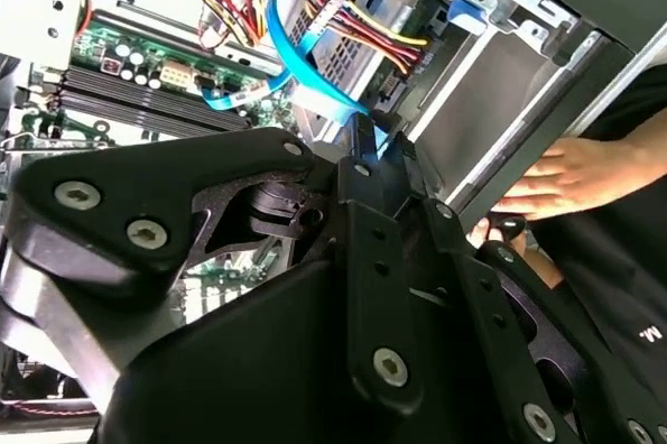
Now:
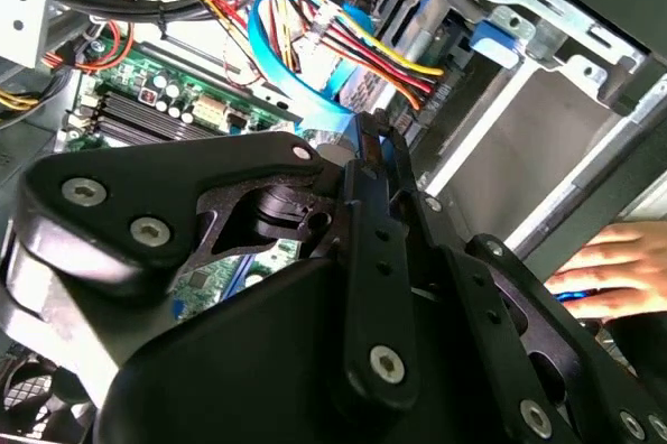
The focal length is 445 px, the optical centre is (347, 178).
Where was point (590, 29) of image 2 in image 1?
[540, 2]
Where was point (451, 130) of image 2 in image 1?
[429, 86]
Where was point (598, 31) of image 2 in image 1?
[546, 4]
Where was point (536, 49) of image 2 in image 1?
[495, 16]
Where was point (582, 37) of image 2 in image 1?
[534, 9]
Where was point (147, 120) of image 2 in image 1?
[112, 90]
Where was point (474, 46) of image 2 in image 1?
[452, 19]
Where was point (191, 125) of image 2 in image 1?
[158, 90]
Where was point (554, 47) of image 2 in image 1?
[508, 12]
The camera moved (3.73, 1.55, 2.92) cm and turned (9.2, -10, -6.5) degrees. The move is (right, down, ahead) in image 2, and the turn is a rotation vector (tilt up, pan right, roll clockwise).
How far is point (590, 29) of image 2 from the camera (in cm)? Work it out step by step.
Same point in image 1: (540, 2)
Lens distortion: small
Without the rotation = (540, 2) rotated by (-9.2, 10, 6.5) degrees = (645, 95)
Parallax in y = 95 - 29 = 66 px
Pixels from centre = 95 - 178 = -83 px
Depth = (focal length * move down - pixels from centre * move ahead) / parallax = (445 * 1.55 - (-83) * 2.92) / 66 = (689.75 - (-242.36)) / 66 = 932.11 / 66 = 14.1 cm
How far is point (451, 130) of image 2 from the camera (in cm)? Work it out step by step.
Same point in image 1: (429, 86)
Lens distortion: small
Without the rotation = (429, 86) rotated by (-9.2, 10, 6.5) degrees = (517, 171)
Parallax in x = 517 - 451 = 66 px
Pixels from centre = 517 - 347 = 170 px
Depth = (focal length * move right - pixels from centre * move ahead) / parallax = (445 * 3.73 - 170 * 2.92) / 66 = (1659.85 - 496.4) / 66 = 1163.45 / 66 = 17.6 cm
